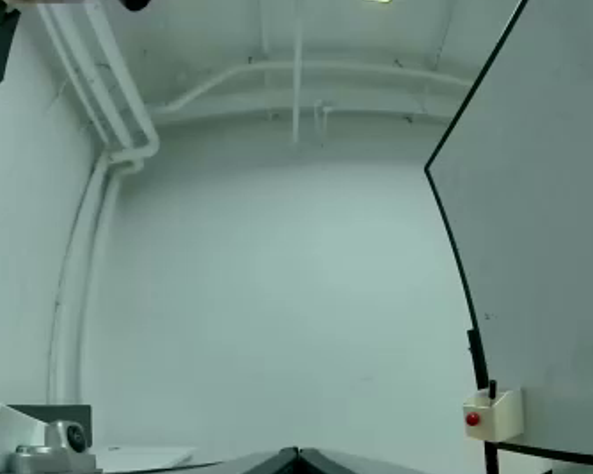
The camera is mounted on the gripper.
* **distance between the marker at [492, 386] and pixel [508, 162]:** 0.57 metres.
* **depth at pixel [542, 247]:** 0.50 metres.
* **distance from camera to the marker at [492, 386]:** 0.50 metres.
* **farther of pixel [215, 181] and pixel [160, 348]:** Pixel [215, 181].
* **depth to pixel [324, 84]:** 2.73 metres.
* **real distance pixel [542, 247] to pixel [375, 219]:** 1.80 metres.
